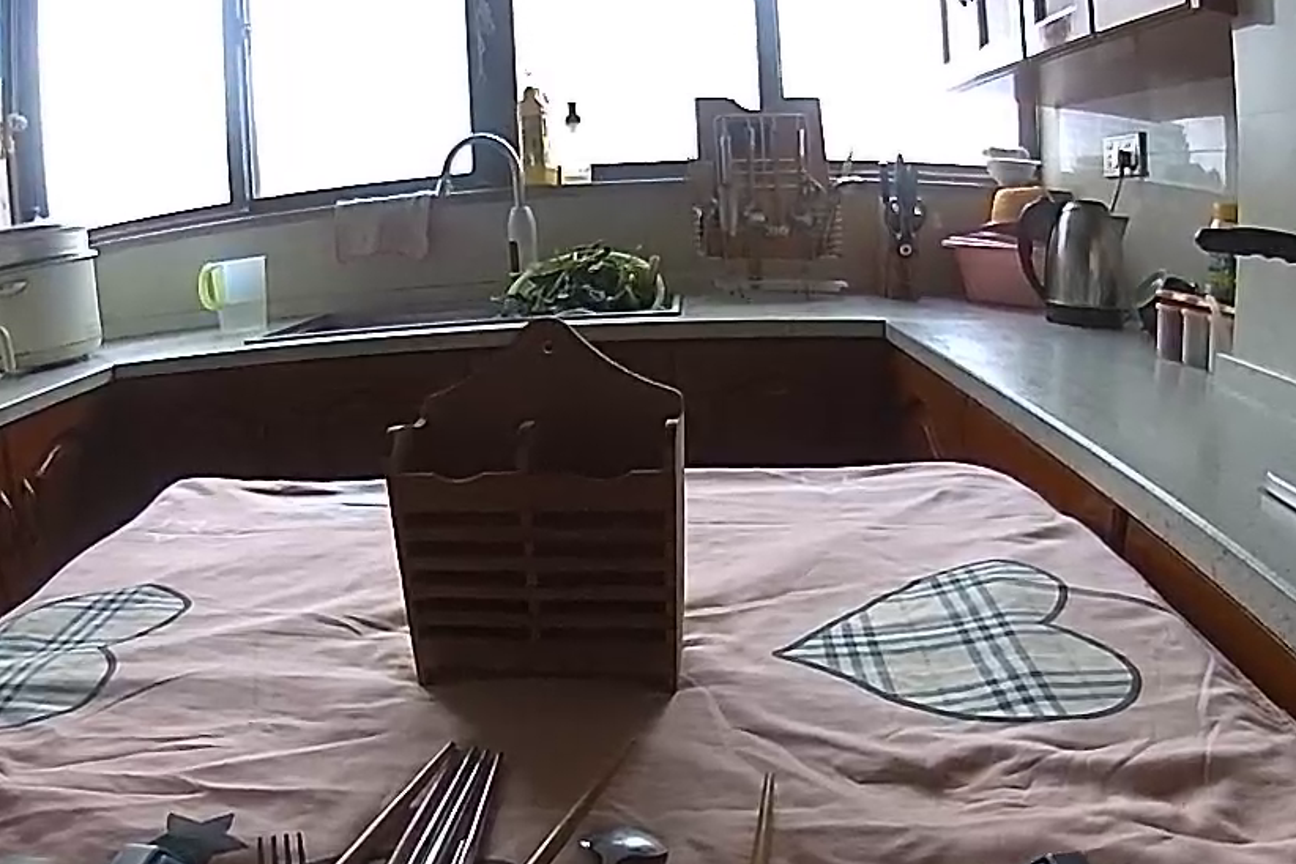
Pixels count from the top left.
- the wooden utensil holder width across: 15.0 centimetres
- point-to-point distance the pink tablecloth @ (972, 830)–the wooden utensil holder @ (538, 538): 25.0 centimetres
- the pink tablecloth/the wooden utensil holder farther from lens: The wooden utensil holder
